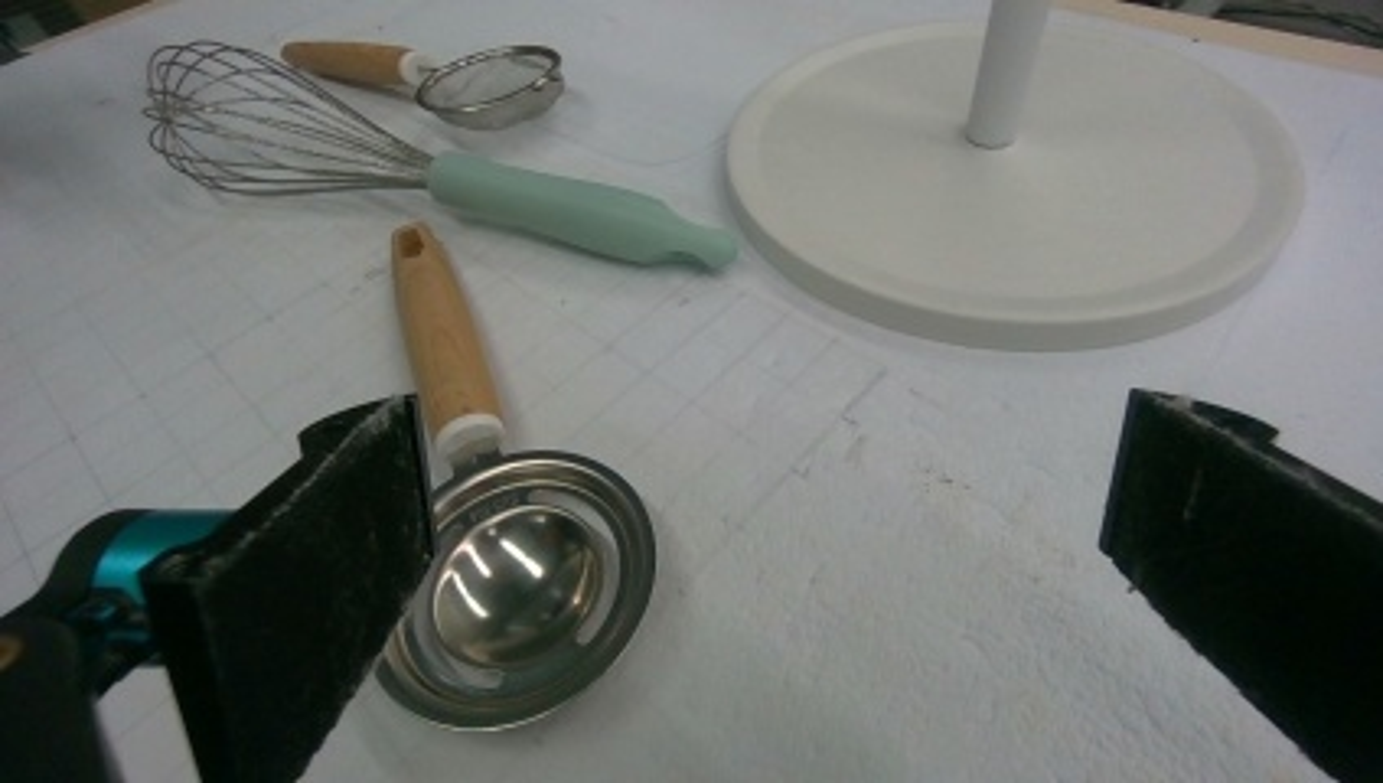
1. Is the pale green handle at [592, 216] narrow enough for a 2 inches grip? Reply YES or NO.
YES
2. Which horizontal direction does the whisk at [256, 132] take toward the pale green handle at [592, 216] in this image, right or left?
right
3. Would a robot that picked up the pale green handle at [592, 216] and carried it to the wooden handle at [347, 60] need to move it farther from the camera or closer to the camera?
farther
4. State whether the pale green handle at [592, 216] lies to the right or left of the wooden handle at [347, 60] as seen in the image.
right
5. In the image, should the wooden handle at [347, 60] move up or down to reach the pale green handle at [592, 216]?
down
